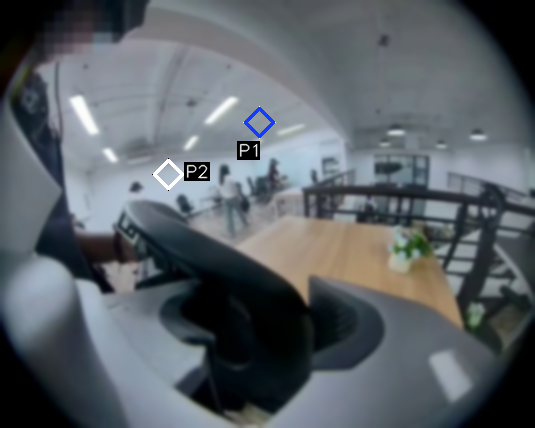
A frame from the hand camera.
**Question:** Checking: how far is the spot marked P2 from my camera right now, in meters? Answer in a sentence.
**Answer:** Along the camera's viewing axis, the spot marked P2 is 4.56 m out.

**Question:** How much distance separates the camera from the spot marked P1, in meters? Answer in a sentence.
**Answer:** From the lens, the spot marked P1 is about 4.81 m away.

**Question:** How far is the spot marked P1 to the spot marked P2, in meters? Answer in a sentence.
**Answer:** The real-world distance between the spot marked P1 and the spot marked P2 is approximately 4.56 m.

